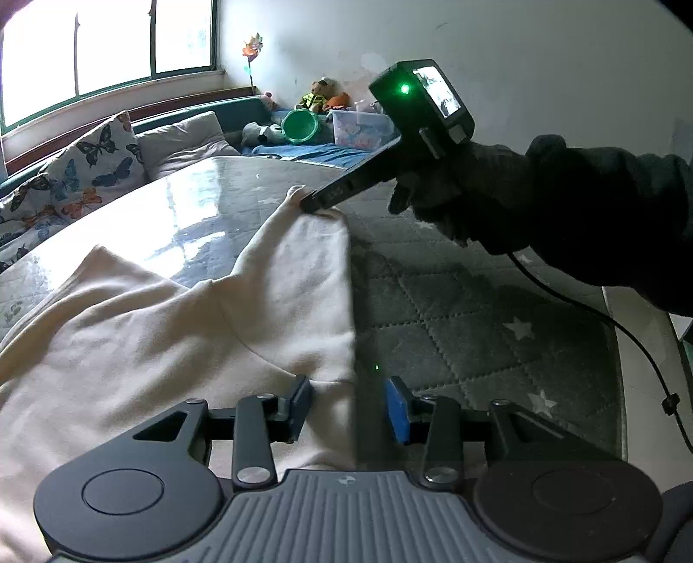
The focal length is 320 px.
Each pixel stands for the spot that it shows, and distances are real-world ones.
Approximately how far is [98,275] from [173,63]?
301.1 cm

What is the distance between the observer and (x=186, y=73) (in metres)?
2.080

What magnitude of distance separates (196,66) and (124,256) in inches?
121.86

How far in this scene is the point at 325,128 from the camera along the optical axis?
1.912 meters

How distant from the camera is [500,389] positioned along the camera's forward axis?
17.6 cm

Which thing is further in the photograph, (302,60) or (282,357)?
(302,60)

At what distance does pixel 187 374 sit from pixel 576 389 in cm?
25.2

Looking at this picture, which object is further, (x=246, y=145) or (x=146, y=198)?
(x=246, y=145)

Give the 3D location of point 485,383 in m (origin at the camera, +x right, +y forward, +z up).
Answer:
(0.084, 0.180, -0.048)

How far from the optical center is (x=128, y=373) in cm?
16.5

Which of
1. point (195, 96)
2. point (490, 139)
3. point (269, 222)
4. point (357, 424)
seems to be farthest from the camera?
point (195, 96)

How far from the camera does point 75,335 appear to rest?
7.25 inches

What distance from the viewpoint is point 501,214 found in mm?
242

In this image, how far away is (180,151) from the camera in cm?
157.1

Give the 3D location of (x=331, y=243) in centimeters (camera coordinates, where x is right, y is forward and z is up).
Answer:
(-1.5, 27.8, 5.3)

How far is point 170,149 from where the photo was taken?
1.518 meters

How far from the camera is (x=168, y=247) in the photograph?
0.292 metres

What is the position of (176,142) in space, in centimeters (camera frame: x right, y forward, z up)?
(-102.0, 153.5, 96.3)

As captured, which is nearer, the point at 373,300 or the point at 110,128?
the point at 373,300

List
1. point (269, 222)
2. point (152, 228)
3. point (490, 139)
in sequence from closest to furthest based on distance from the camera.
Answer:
1. point (269, 222)
2. point (152, 228)
3. point (490, 139)

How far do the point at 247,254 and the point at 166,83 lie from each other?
2.838 m

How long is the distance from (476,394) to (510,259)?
18.5 cm

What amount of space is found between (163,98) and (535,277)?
9.617 feet
